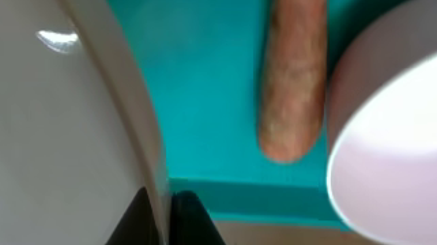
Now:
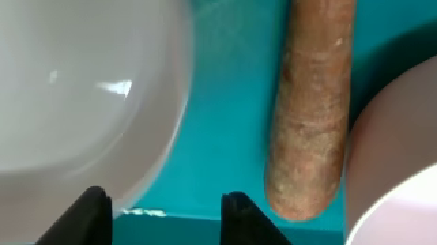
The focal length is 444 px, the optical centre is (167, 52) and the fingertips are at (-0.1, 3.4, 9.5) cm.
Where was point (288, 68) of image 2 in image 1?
[276, 15]
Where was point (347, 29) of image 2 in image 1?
out of view
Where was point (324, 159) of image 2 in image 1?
[308, 97]
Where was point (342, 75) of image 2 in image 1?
[320, 19]
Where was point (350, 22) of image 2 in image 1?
out of view
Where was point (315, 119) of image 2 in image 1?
[298, 58]
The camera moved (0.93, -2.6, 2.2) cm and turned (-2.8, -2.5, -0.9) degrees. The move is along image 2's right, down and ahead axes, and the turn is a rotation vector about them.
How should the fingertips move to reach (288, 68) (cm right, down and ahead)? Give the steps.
In image 1: (276, 15)
Lens distortion: small
With the camera's turn undone = (276, 15) rotated by (2.8, 2.5, 0.9) degrees = (298, -6)
Shift in y = -6 - 68 = -74 px
Pixels from centre = -6 - 52 = -58 px
Depth = (focal length × move down - pixels from centre × move ahead) / shift = (444 × (-2.6) - (-58) × 2.2) / (-74) = (-1154.4 - (-127.6)) / (-74) = -1026.8 / (-74) = 13.9 cm
Right of the camera = (x - centre x) × depth / focal length = (288 - 167) × 13.9 / 444 = 3.8 cm
Down from the camera = (y - centre y) × depth / focal length = (68 - 52) × 13.9 / 444 = 0.5 cm
From the fingertips = (right, down, depth) - fingertips = (3.8, 0.5, 13.9) - (-0.1, 3.4, 9.5) = (3.9, -2.9, 4.4) cm
Between the fingers? no
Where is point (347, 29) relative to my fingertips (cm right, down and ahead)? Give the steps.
In image 1: out of view, so can't triangulate
Depth ≈ 12.6 cm
Right of the camera = (x - centre x) × depth / focal length = (347 - 167) × 12.6 / 444 = 5.1 cm
Down from the camera = (y - centre y) × depth / focal length = (29 - 52) × 12.6 / 444 = -0.7 cm
From the fingertips = (right, down, depth) - fingertips = (5.1, -0.7, 12.6) - (-0.1, 3.4, 9.5) = (5.2, -4.1, 3.1) cm
Between the fingers? no
